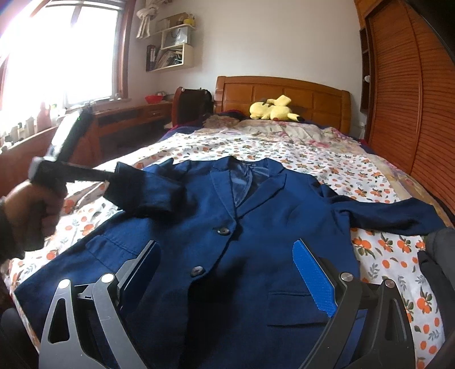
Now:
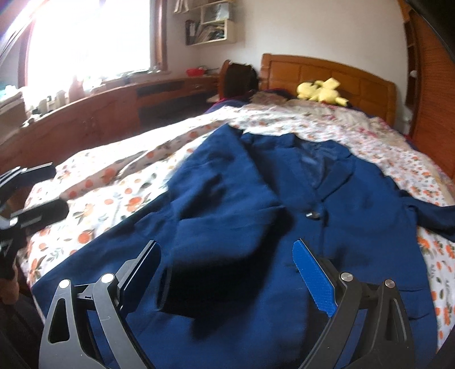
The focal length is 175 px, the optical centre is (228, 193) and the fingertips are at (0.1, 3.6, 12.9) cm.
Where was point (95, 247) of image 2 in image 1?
[57, 262]
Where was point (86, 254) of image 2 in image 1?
[51, 267]
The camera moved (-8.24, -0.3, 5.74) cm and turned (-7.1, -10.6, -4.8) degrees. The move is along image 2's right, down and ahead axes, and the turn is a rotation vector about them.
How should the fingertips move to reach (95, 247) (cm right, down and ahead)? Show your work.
Match in image 1: (57, 262)
Lens distortion: too large to triangulate
Estimated depth: about 17.2 cm
Right of the camera: about -17.4 cm
Down from the camera: about 7.2 cm
Offset = (right, down, depth) - fingertips = (-17.4, 7.2, 17.2) - (0.1, 3.6, 12.9) = (-17.5, 3.6, 4.3) cm
If I closed now, would that point be between the fingertips? no
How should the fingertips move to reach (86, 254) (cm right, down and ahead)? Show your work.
Match in image 1: (51, 267)
Lens distortion: too large to triangulate
Estimated depth: about 15.8 cm
Right of the camera: about -18.2 cm
Down from the camera: about 7.8 cm
Offset = (right, down, depth) - fingertips = (-18.2, 7.8, 15.8) - (0.1, 3.6, 12.9) = (-18.3, 4.2, 2.9) cm
If I closed now, would that point be between the fingertips? no
